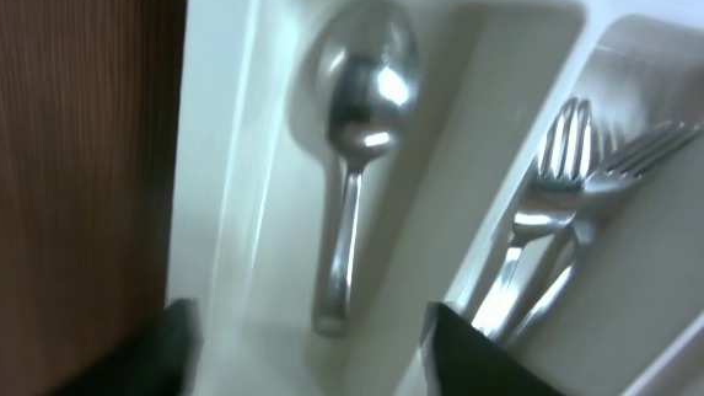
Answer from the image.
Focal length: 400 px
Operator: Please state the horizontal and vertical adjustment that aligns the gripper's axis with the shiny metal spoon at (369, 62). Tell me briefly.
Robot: It's 2.5 cm right and 4.4 cm up.
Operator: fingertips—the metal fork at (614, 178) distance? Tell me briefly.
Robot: The fingertips are 17.4 cm from the metal fork at (614, 178).
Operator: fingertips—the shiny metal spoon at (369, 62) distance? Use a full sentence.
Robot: The fingertips are 11.0 cm from the shiny metal spoon at (369, 62).
